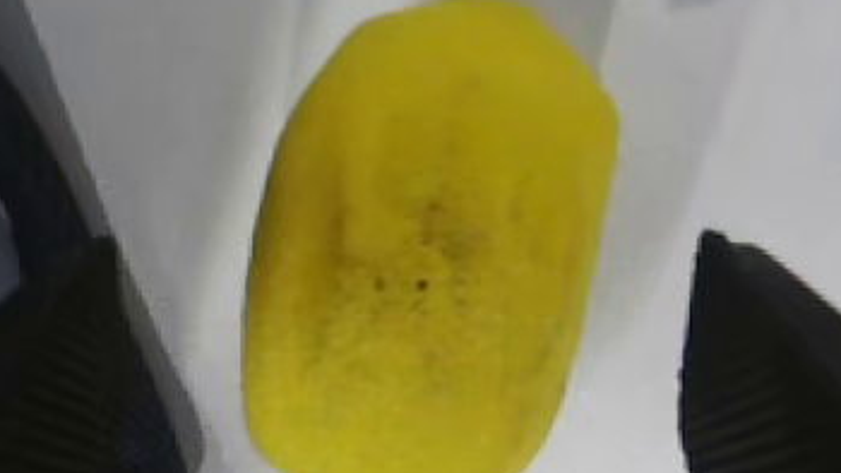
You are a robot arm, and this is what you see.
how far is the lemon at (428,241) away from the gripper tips 12 mm
